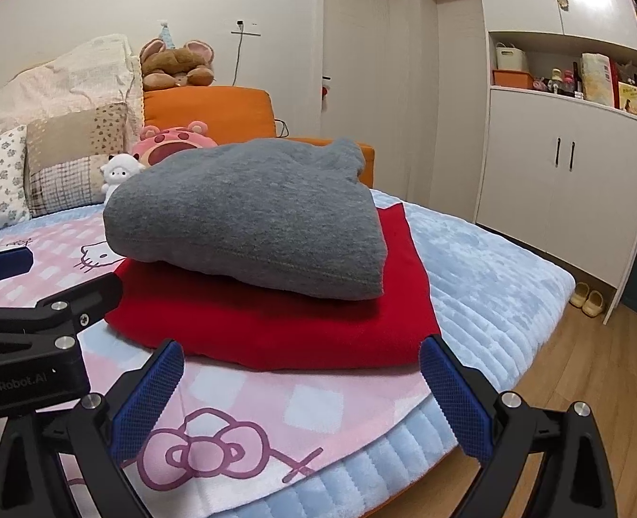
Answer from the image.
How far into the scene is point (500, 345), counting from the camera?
0.23 m, roughly.

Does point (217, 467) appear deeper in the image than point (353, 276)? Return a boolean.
False

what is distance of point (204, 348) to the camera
That's 0.20 m.

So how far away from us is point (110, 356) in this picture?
Point (110, 356) sits about 0.19 m away.

